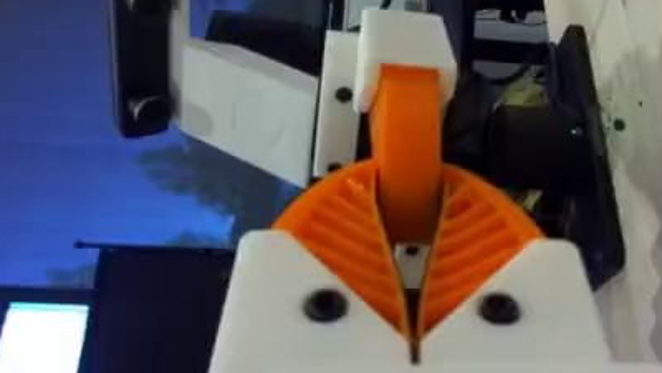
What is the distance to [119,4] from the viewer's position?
31.8cm

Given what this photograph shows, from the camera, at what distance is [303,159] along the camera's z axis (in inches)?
12.37

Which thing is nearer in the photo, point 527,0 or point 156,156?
point 527,0

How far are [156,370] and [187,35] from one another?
69.07 inches

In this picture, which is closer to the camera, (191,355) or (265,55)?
(265,55)

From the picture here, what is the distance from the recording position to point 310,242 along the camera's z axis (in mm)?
168

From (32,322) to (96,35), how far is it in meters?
1.262

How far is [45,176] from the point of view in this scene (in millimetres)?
2569

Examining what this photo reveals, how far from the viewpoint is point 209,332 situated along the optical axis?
1.963 metres

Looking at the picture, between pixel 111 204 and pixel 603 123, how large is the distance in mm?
2378

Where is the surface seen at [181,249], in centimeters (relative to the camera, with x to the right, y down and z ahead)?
(-48.8, 20.4, 209.2)

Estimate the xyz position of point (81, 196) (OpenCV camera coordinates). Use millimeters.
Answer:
(-981, 34, 2545)

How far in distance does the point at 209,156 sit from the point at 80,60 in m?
0.751

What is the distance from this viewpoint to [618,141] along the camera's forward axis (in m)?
0.385

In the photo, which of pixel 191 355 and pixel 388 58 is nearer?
pixel 388 58

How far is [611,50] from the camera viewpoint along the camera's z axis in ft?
1.307

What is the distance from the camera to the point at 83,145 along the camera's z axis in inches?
103.55
